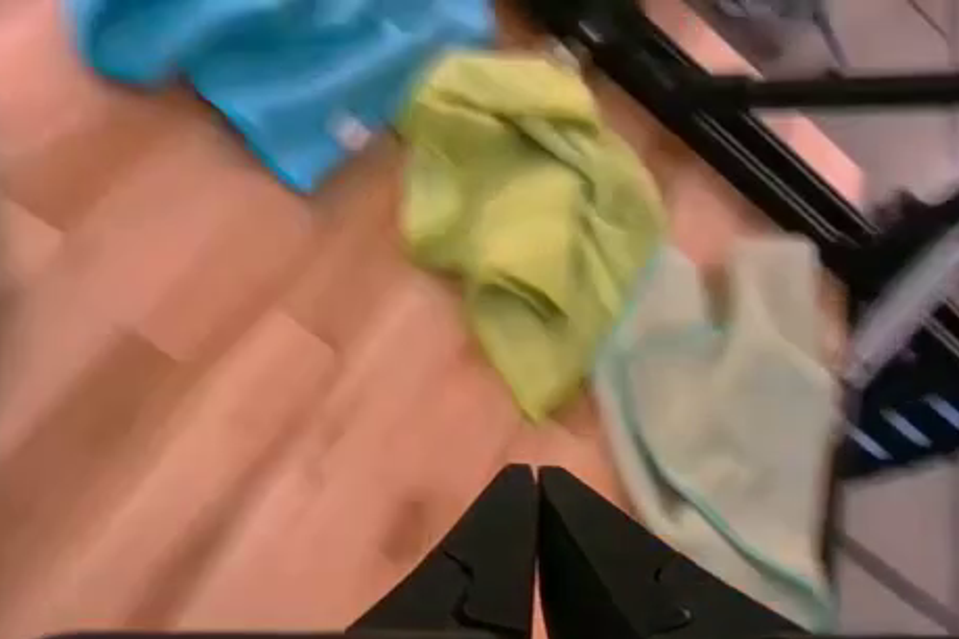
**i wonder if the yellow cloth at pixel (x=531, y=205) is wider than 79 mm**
Yes.

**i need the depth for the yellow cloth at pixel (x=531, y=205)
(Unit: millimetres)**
That's 407 mm.

